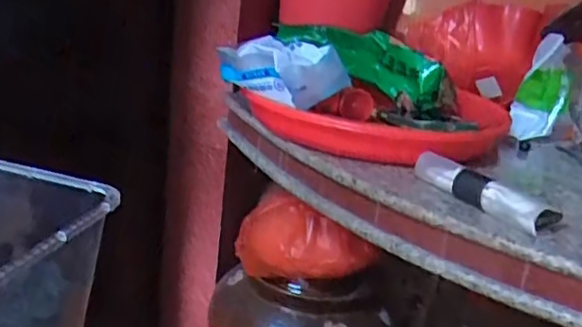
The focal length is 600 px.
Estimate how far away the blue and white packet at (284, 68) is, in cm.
71.1
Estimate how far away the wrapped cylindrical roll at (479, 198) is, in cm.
59.0
